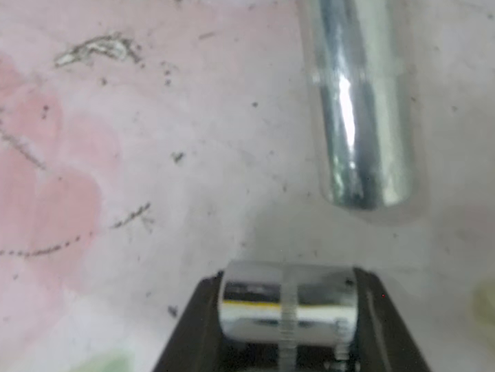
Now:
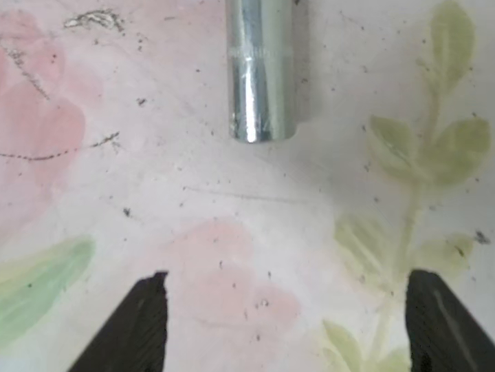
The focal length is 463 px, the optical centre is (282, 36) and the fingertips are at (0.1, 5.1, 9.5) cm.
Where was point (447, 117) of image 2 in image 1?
out of view
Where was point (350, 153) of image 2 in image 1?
[486, 194]
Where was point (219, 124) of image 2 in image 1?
[294, 176]
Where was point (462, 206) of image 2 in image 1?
out of view
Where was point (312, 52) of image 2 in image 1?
[419, 58]
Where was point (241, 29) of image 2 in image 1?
[325, 40]
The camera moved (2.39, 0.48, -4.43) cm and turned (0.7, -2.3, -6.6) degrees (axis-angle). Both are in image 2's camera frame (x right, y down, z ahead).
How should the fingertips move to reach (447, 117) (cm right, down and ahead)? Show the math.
In image 1: out of view, so can't triangulate
Estimated depth ≈ 13.9 cm
Right of the camera = (x − centre x) × depth ÷ focal length = (447 − 282) × 13.9 ÷ 463 = 5.0 cm
Down from the camera = (y − centre y) × depth ÷ focal length = (117 − 36) × 13.9 ÷ 463 = 2.4 cm
From the fingertips = (right, down, depth) − fingertips = (5.0, 2.4, 13.9) − (0.1, 5.1, 9.5) = (4.9, -2.7, 4.4) cm
Between the fingers? no
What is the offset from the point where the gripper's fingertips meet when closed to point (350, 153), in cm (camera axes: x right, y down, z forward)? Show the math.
In image 1: (486, 194)
Lens distortion: small
With the camera's turn undone = (486, 194) rotated by (-0.7, 2.3, 6.6) degrees = (489, 227)
Parallax in x = 489 − 350 = 139 px
Pixels from centre = 489 − 282 = 207 px
Depth = (focal length × move right − pixels from centre × move ahead) ÷ parallax = (463 × 2.39 − 207 × (-4.43)) ÷ 139 = (1106.57 − (-917.01)) ÷ 139 = 2023.58 ÷ 139 = 14.6 cm
Right of the camera ≈ 2.2 cm
Down from the camera ≈ 3.4 cm
From the fingertips = (right, down, depth) − fingertips = (2.2, 3.4, 14.6) − (0.1, 5.1, 9.5) = (2.1, -1.7, 5.1) cm
Between the fingers? no
